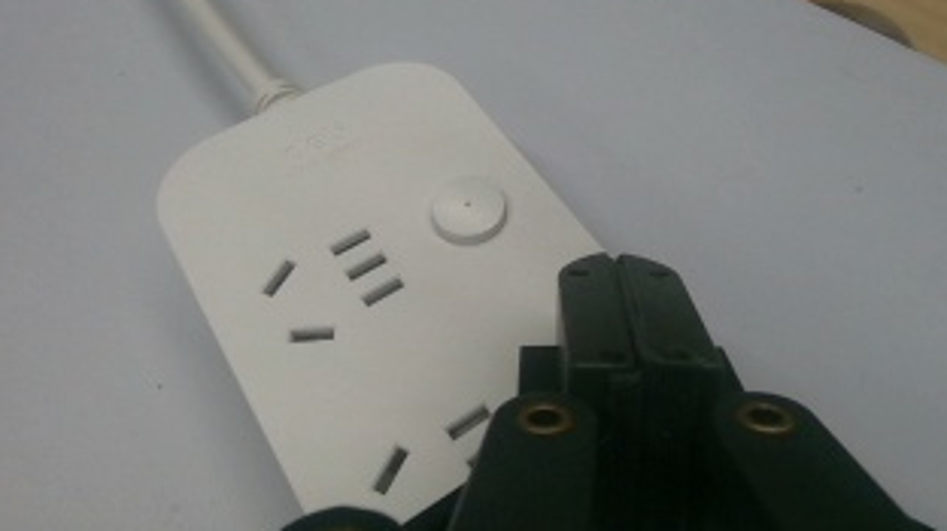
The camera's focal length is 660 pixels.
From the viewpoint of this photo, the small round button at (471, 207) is 12.5 cm away.
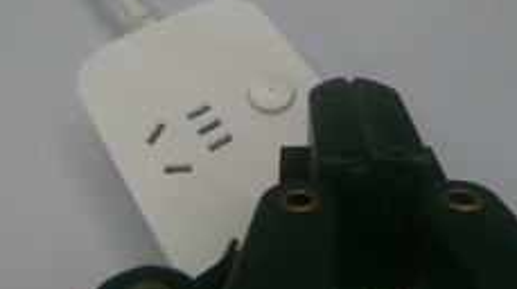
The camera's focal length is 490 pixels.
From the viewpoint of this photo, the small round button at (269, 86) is 15.4 cm away.
